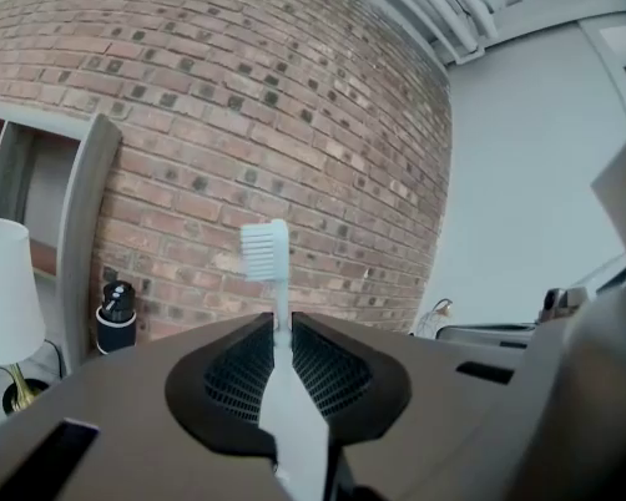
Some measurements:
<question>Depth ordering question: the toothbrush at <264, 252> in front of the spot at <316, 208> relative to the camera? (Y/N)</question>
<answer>Y</answer>
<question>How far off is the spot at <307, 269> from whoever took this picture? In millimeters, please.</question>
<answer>582 millimetres</answer>
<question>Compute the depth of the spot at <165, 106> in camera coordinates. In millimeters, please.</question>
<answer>285 millimetres</answer>
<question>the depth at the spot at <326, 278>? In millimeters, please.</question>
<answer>627 millimetres</answer>
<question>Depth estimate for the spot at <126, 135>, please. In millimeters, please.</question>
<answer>257 millimetres</answer>
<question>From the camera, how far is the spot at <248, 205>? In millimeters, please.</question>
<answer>450 millimetres</answer>
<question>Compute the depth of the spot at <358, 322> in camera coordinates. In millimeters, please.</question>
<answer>765 millimetres</answer>
